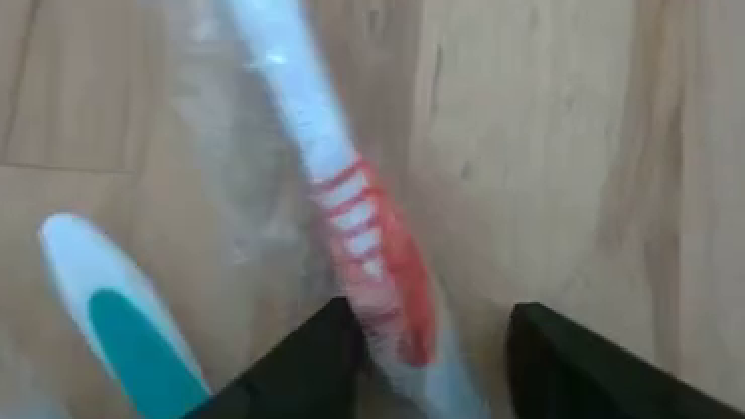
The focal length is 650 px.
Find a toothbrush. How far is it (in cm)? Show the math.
Pixel: (391, 289)
Endpoints: (331, 243), (397, 213)
Size in the image = √((397 - 331)² + (243 - 213)²) = 72 px
Actual size ≈ 1.0 cm
Depth = focal length × actual size / size in the image = 650 × 1.0 / 72 = 9.0 cm
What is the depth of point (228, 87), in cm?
10.2
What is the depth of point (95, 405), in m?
0.096
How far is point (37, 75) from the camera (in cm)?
10.4
